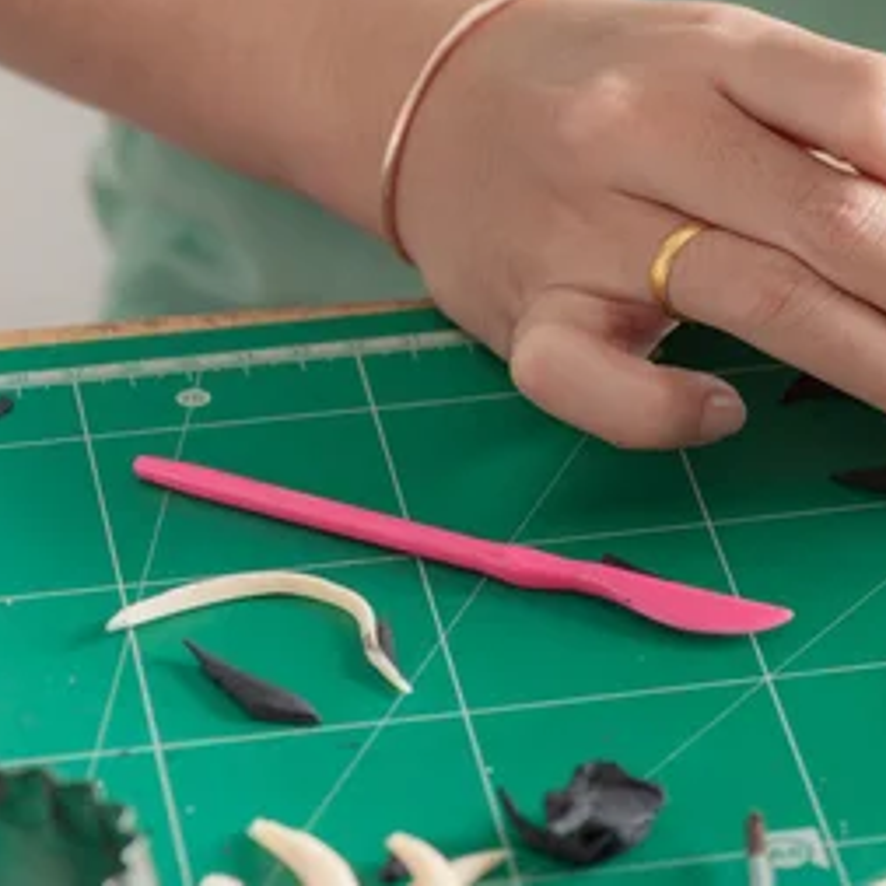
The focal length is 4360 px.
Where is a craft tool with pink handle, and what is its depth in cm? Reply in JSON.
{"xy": [471, 555], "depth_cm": 72.5}
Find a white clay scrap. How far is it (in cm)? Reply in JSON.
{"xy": [264, 590], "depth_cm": 71.9}
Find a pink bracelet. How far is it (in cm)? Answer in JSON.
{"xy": [432, 75], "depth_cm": 77.0}
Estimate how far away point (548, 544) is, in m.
0.735
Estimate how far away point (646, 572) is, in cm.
72.9
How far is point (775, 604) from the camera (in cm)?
72.4
